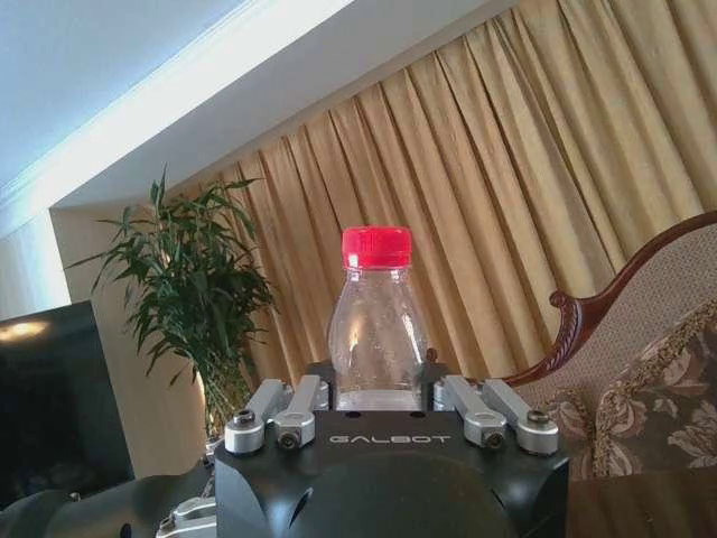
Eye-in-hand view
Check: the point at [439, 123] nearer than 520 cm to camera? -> yes
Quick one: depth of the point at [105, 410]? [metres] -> Close to 2.195 m.
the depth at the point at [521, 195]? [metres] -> About 2.139 m.
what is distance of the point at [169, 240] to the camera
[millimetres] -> Looks like 2204 mm.
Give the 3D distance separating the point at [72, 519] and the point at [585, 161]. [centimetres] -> Roughly 231.4 cm.
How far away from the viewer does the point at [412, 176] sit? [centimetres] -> Its depth is about 241.9 cm.
